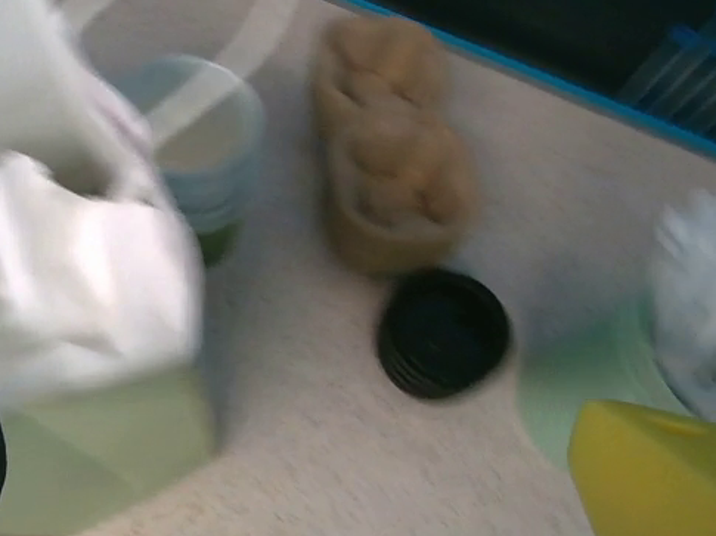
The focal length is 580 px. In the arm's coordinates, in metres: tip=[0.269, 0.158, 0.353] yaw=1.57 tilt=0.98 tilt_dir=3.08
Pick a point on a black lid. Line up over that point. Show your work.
Black lid: pixel (445, 331)
Spot straight below the gripper: (236, 517)
Gap right in the picture ~ 0.148 m
Gap up in the picture ~ 0.120 m
Picture right, in the arm's axes = (cos(yaw), sin(yaw)) = (cos(1.57), sin(1.57)) = (0.001, 1.000)
Picture up, in the arm's axes = (-sin(yaw), cos(yaw)) = (-1.000, 0.001)
Move = gap right * picture right + gap up * picture up = 0.148 * (0.001, 1.000) + 0.120 * (-1.000, 0.001) = (-0.120, 0.148) m
Target = tip + move = (0.269, 0.158) + (-0.120, 0.148) = (0.149, 0.306) m
Distance to move = sqrt((-0.120)**2 + 0.148**2) = 0.191 m
Lined up before the move (within 0.02 m)? 0.191 >= 0.02, so no
